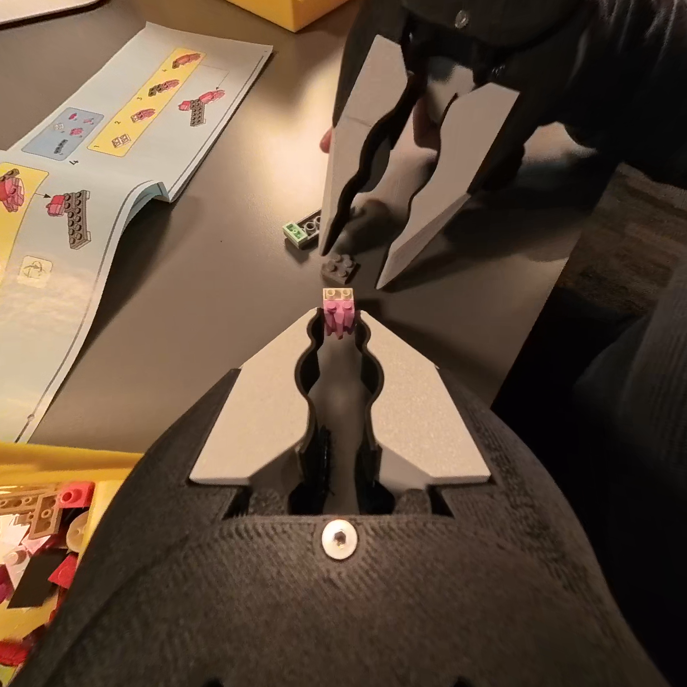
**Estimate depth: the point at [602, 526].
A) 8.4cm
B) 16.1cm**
B)

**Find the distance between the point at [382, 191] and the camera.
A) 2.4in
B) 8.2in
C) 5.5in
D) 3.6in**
B)

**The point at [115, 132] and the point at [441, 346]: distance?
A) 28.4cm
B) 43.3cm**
A)

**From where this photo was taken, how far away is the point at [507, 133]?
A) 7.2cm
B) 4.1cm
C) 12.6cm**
C)

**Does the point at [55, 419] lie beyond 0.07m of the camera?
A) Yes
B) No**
A)

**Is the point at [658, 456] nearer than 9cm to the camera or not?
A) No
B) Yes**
A)

